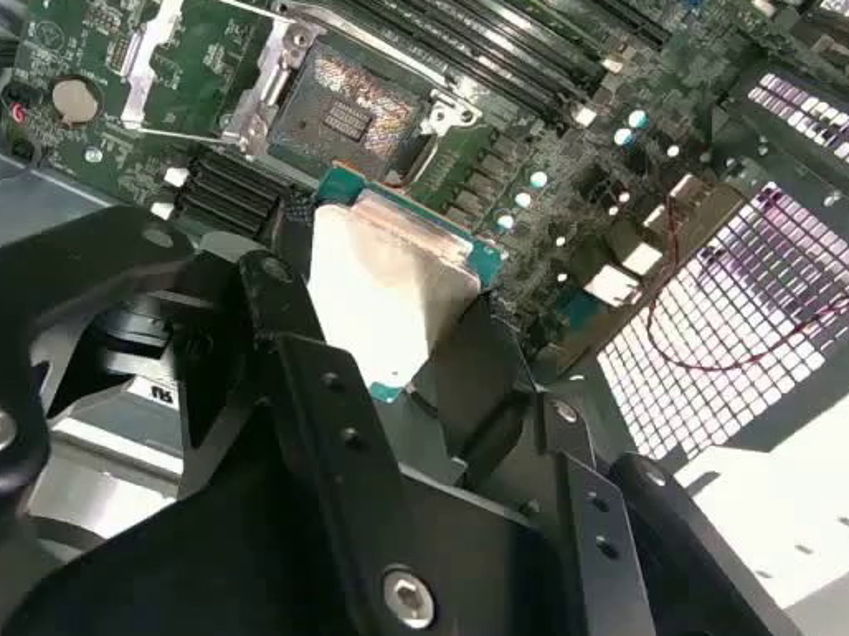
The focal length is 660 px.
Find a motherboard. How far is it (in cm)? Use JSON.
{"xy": [527, 75], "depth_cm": 28.7}
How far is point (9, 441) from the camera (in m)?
0.06
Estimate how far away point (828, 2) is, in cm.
24.5
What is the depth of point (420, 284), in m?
0.15
